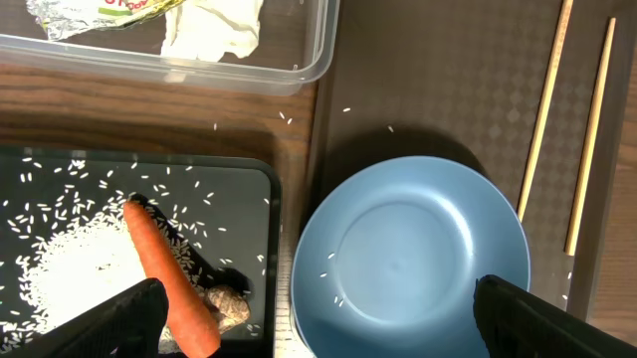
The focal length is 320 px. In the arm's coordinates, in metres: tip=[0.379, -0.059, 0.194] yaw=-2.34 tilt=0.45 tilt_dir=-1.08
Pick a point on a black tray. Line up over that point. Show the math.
Black tray: pixel (242, 180)
Where the gripper would land: (287, 210)
Error right in the picture ≈ -0.041 m
Error up in the picture ≈ 0.028 m
Picture right, in the arm's axes = (cos(yaw), sin(yaw)) = (cos(-2.34), sin(-2.34)) = (-0.696, -0.718)
Picture up, in the arm's axes = (-sin(yaw), cos(yaw)) = (0.718, -0.696)
Move = error right · picture right + error up · picture up = -0.041 · (-0.696, -0.718) + 0.028 · (0.718, -0.696) = (0.049, 0.010) m
Goal = tip + move = (0.379, -0.059) + (0.049, 0.010) = (0.428, -0.049) m
Distance to move = √(0.049² + 0.010²) = 0.050 m
Lined up before moving (within 0.02 m)? 0.050 ≥ 0.02, so no
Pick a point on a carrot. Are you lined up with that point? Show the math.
Carrot: pixel (191, 321)
Where the gripper would land: (287, 210)
Error right in the picture ≈ -0.073 m
Error up in the picture ≈ -0.078 m
Picture right, in the arm's axes = (cos(yaw), sin(yaw)) = (cos(-2.34), sin(-2.34)) = (-0.696, -0.718)
Picture up, in the arm's axes = (-sin(yaw), cos(yaw)) = (0.718, -0.696)
Move = error right · picture right + error up · picture up = -0.073 · (-0.696, -0.718) + (-0.078) · (0.718, -0.696) = (-0.005, 0.107) m
Goal = tip + move = (0.379, -0.059) + (-0.005, 0.107) = (0.374, 0.048) m
Distance to move = √((-0.005)² + 0.107²) = 0.107 m
Lined up (within 0.02 m)? 0.107 ≥ 0.02, so no
